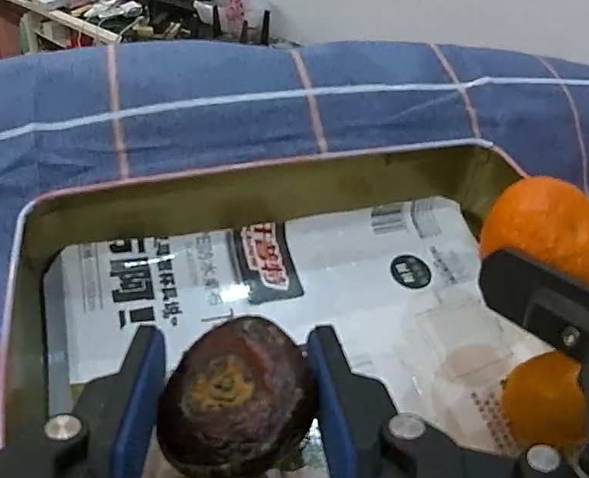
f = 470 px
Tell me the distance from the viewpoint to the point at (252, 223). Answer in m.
0.197 metres.
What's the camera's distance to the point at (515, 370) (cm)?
14.8 centimetres.
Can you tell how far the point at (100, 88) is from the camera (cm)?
19.4 centimetres.
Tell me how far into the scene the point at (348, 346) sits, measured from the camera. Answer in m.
0.172 metres.
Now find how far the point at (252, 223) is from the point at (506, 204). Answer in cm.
10.4 centimetres.
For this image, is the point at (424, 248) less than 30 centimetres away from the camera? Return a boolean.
True
